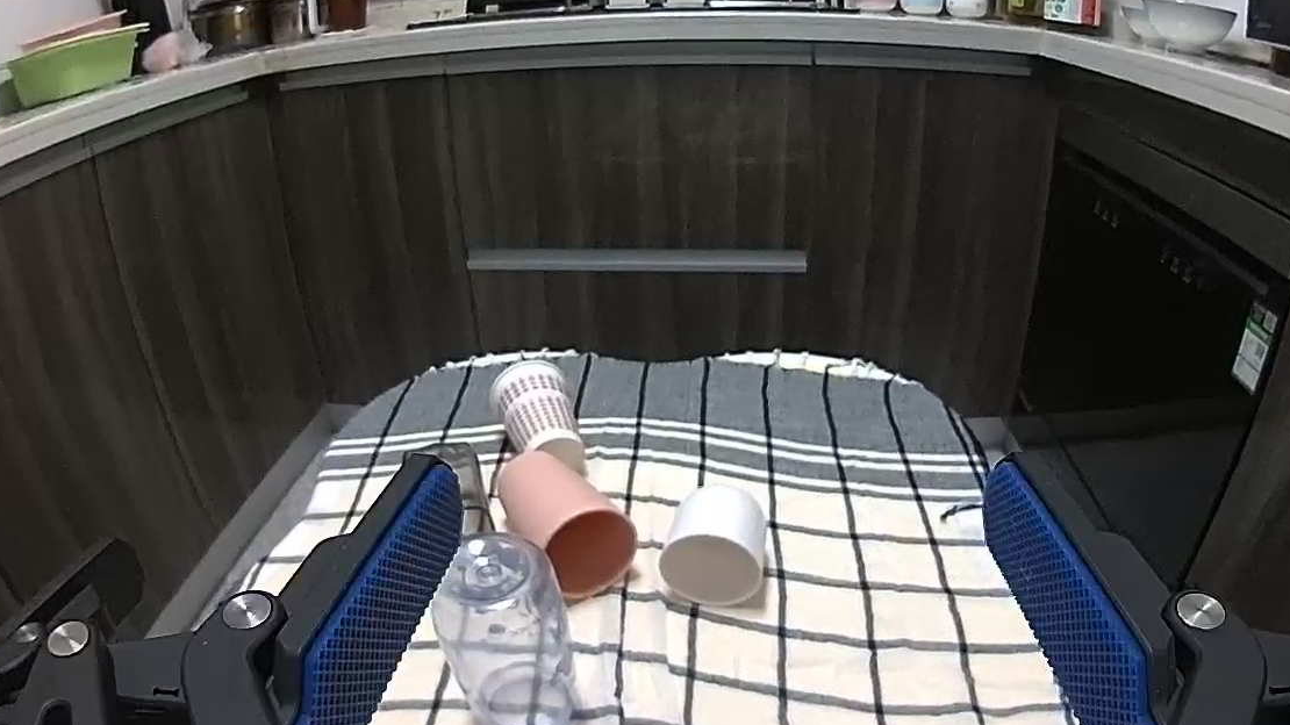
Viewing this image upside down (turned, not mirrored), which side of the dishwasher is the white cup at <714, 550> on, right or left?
Right
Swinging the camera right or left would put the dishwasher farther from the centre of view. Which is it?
Left
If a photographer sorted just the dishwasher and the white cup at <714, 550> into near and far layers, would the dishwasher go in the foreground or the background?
The background
